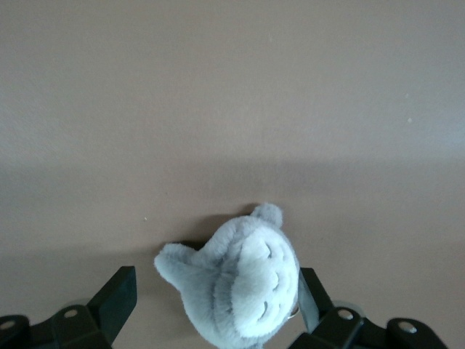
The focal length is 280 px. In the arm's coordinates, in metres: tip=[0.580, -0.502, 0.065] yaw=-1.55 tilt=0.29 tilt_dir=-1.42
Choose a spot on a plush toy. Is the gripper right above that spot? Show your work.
Plush toy: at (236, 283)
Spot straight below the gripper: (212, 275)
Offset right in the image ≈ 0.012 m
Offset up in the image ≈ -0.001 m
Image right, in the arm's axes = (cos(yaw), sin(yaw)) = (cos(-1.55), sin(-1.55)) = (0.021, -1.000)
Image up, in the arm's axes = (-sin(yaw), cos(yaw)) = (1.000, 0.021)
Move = offset right * image right + offset up * image up = 0.012 * (0.021, -1.000) + (-0.001) * (1.000, 0.021) = (-0.001, -0.012) m
Target = tip + move = (0.580, -0.502) + (-0.001, -0.012) = (0.579, -0.514) m
Length of the move = sqrt((-0.001)^2 + (-0.012)^2) = 0.012 m
Lined up (within 0.02 m)? 0.012 < 0.02, so yes
